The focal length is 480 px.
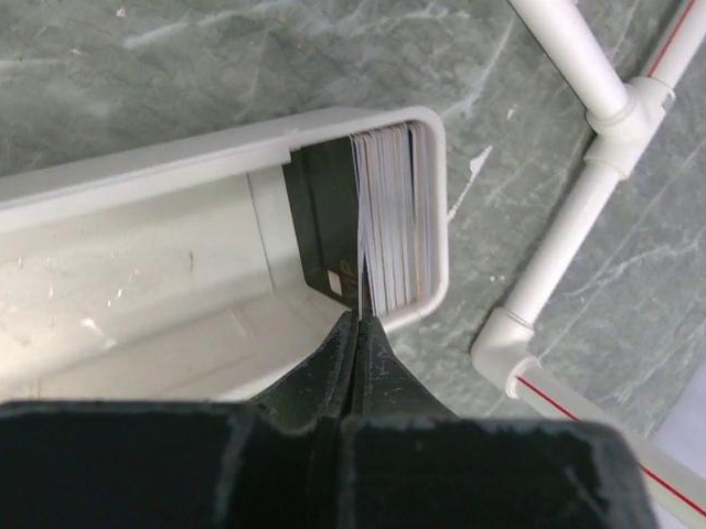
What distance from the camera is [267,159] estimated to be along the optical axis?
0.559ft

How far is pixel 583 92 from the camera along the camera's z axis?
0.291 m

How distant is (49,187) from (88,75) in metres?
0.058

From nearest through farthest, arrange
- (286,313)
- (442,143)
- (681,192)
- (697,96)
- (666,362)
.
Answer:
1. (442,143)
2. (286,313)
3. (697,96)
4. (681,192)
5. (666,362)

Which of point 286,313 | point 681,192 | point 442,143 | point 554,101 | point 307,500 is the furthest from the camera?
point 681,192

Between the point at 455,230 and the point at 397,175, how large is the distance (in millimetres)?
125

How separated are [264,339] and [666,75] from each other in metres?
0.315

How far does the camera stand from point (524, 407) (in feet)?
1.431

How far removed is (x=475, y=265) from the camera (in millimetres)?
326

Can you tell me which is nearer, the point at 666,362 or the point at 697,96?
the point at 697,96

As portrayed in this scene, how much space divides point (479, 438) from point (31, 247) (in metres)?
0.207

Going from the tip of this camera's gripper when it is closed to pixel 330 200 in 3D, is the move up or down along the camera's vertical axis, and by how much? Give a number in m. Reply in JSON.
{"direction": "up", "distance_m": 0.046}

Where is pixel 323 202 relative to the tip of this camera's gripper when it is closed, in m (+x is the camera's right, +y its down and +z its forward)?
(-0.016, -0.045, 0.059)

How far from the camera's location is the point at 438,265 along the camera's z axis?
0.215m

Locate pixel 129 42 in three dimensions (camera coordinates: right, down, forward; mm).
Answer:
(-83, -83, 182)

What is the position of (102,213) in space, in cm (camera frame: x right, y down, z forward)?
(-10.1, -2.1, 19.8)

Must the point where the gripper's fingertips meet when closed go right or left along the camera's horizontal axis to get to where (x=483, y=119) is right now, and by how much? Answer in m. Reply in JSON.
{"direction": "right", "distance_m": 0.075}

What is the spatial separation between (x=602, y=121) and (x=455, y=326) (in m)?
0.171

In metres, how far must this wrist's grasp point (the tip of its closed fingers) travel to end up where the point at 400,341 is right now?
0.174

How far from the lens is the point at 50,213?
0.462 feet

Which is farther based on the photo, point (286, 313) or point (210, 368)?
point (286, 313)

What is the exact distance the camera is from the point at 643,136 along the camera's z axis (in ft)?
1.015

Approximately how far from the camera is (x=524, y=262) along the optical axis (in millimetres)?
352

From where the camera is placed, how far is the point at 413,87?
0.249m

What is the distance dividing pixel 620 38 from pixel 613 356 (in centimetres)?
32.9

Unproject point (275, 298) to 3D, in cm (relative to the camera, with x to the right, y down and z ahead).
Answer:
(-3.9, 1.7, 24.5)

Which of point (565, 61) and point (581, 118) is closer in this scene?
point (565, 61)
